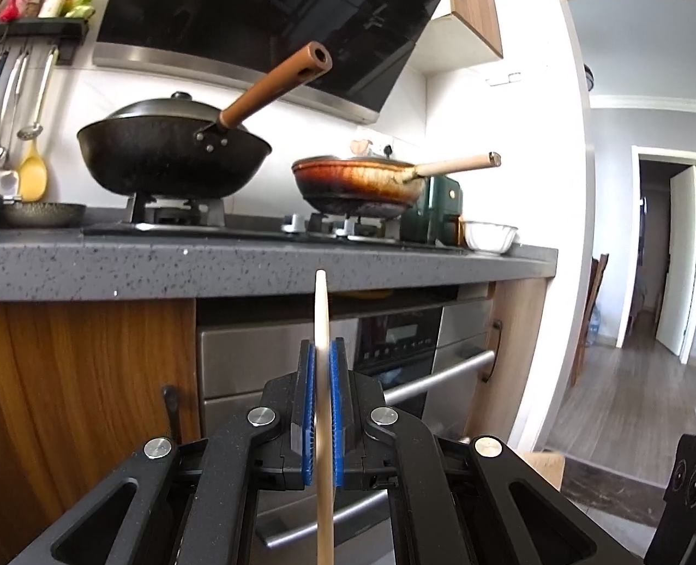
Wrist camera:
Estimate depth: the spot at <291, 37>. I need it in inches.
27.6
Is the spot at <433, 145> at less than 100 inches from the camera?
yes
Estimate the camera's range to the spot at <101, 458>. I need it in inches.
9.3
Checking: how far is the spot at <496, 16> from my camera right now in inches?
36.0
